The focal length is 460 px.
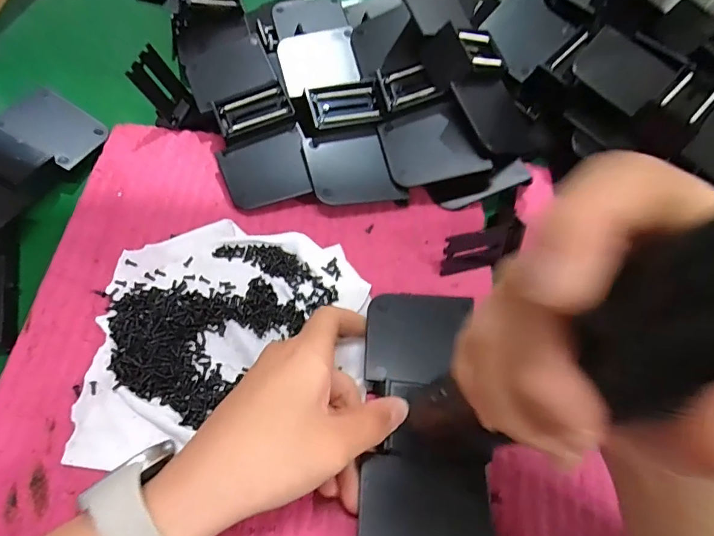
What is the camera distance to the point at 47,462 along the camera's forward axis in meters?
0.249

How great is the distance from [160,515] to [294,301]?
0.154m

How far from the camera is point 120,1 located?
49.5 cm

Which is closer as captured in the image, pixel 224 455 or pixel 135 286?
pixel 224 455

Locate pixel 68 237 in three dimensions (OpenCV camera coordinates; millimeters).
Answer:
(-212, -22, 318)

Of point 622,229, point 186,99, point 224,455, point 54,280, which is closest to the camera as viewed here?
point 622,229

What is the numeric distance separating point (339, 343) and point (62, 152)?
10.26 inches

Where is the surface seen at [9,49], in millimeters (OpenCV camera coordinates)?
(-336, -211, 413)

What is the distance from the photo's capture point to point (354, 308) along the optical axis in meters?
0.312

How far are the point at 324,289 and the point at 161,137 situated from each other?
20.1 centimetres

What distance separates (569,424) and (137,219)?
31.5 cm

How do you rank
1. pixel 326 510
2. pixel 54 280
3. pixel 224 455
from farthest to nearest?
pixel 54 280, pixel 326 510, pixel 224 455

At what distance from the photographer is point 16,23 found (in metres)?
0.435

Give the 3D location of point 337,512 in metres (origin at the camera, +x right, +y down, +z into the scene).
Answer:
(-0.012, 0.137, 0.256)

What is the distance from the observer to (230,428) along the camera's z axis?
0.668 feet

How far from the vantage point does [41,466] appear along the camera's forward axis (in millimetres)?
247

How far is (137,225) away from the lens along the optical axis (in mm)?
329

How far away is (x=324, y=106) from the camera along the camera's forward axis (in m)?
0.358

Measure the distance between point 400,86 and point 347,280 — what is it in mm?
160

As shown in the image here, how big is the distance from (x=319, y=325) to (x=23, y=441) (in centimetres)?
18.7

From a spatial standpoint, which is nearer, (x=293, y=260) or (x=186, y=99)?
(x=293, y=260)

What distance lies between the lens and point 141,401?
0.872 feet
